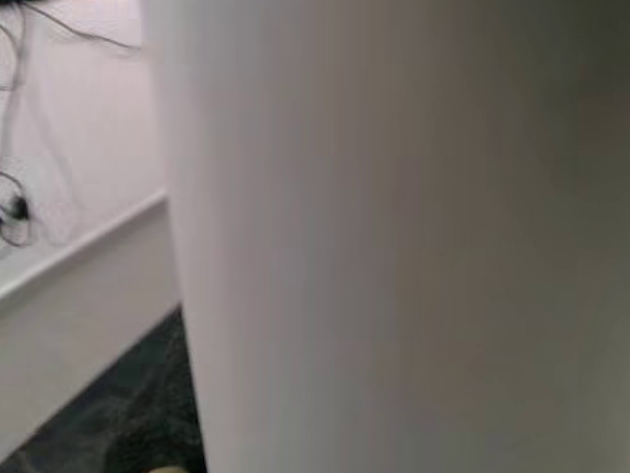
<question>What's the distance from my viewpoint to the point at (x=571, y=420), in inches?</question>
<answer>approximately 2.2 inches</answer>
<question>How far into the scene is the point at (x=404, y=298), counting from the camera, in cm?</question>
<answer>approximately 5.1 centimeters</answer>
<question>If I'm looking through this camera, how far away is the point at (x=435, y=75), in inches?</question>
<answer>approximately 1.7 inches</answer>
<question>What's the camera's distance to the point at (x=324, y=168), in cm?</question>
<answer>approximately 4.8 centimeters</answer>
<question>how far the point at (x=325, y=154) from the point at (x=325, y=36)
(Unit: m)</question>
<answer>approximately 0.009 meters</answer>
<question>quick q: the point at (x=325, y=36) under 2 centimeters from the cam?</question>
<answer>no</answer>
